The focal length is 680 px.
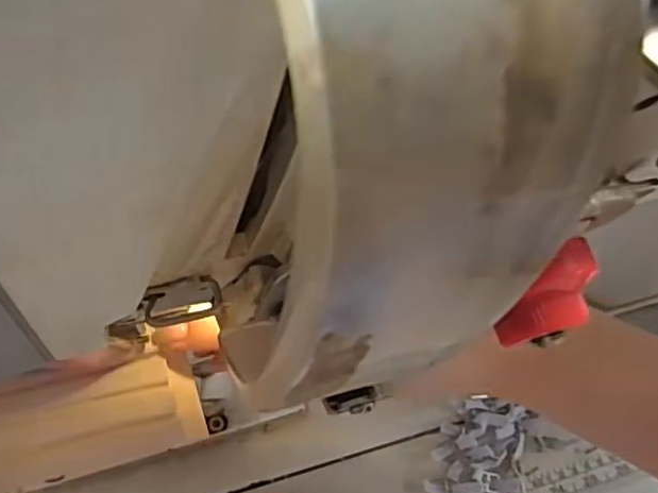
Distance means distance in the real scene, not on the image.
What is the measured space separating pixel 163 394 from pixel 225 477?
0.187 metres

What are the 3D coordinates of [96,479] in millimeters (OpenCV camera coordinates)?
(-154, 155, 419)

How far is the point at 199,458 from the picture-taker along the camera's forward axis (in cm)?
44.3

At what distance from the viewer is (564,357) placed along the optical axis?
0.301 meters

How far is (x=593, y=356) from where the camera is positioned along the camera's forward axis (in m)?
0.301

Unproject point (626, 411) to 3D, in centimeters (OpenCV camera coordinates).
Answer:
(12.0, 7.1, 30.0)

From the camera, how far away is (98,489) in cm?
41.8

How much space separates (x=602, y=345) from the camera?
0.302 m

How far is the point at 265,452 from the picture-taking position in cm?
45.3

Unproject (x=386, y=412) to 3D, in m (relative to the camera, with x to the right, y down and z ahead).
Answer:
(0.039, 0.117, 0.478)

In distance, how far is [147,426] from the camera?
0.278 meters

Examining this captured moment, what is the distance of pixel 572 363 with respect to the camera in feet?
0.988

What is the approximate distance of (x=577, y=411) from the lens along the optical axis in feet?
1.002
